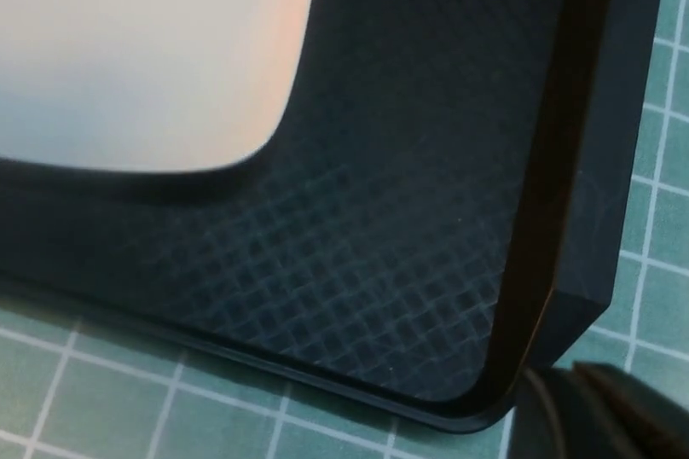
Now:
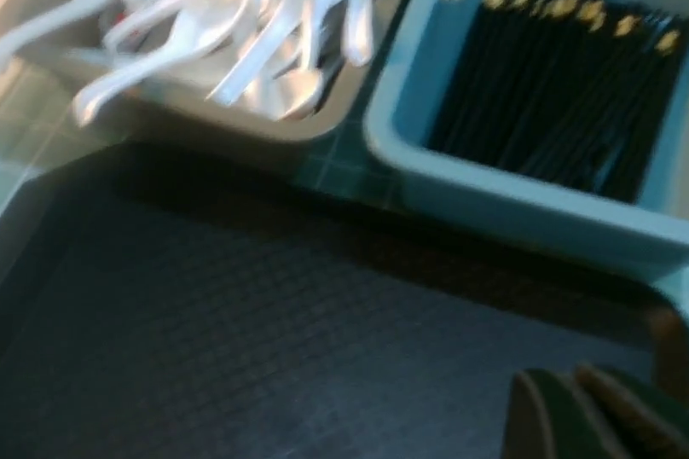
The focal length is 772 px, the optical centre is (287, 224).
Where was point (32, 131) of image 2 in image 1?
out of view
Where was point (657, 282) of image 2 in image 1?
out of view
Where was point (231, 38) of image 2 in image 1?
out of view
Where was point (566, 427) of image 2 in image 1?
on the gripper
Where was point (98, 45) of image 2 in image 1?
out of view
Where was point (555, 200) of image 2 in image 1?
out of view
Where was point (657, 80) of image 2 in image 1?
out of view
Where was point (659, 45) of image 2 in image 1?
out of view
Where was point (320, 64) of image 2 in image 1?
out of view
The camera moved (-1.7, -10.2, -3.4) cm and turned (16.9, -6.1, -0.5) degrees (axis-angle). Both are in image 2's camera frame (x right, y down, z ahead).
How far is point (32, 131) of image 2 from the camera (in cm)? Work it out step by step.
Match in image 1: out of view, so can't triangulate
Depth by eye ≈ 55.7 cm
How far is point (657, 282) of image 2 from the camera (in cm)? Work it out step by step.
Match in image 1: out of view, so can't triangulate
Depth by eye ≈ 48.1 cm
